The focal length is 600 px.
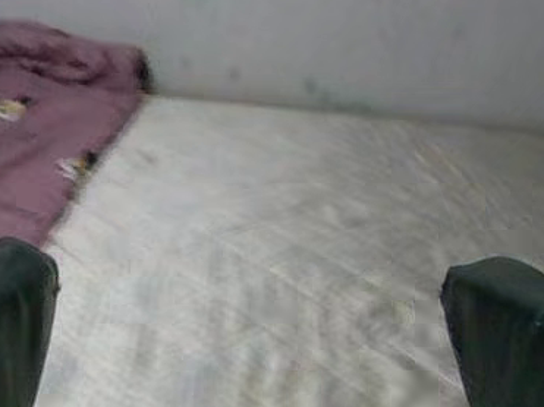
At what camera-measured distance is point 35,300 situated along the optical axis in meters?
0.09

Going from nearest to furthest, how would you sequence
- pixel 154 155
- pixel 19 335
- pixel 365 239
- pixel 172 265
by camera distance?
1. pixel 19 335
2. pixel 172 265
3. pixel 365 239
4. pixel 154 155

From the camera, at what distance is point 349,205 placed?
3.397ft

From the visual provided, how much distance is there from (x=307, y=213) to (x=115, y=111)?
19.42 inches

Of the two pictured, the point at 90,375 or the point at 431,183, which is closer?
the point at 90,375

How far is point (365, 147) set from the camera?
4.244ft

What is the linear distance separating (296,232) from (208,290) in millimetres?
216

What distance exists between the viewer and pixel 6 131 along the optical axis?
3.513ft

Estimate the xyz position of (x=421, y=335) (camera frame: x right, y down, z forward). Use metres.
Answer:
(0.180, 0.161, 0.737)

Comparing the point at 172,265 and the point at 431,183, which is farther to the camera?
the point at 431,183

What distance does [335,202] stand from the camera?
40.70 inches

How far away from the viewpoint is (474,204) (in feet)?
3.63

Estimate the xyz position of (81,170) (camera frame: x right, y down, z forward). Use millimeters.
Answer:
(-324, -56, 993)

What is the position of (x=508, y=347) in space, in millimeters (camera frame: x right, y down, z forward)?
(33, 20, 86)

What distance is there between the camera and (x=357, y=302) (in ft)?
2.56

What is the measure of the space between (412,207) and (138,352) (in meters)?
0.59

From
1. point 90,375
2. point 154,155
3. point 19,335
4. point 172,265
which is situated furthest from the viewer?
point 154,155

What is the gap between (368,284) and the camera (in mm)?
824

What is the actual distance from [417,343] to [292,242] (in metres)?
0.25

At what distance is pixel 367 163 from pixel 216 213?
0.40m

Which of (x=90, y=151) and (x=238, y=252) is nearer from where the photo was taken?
(x=238, y=252)

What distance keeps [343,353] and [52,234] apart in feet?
1.45

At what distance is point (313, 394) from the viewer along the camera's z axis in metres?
0.62
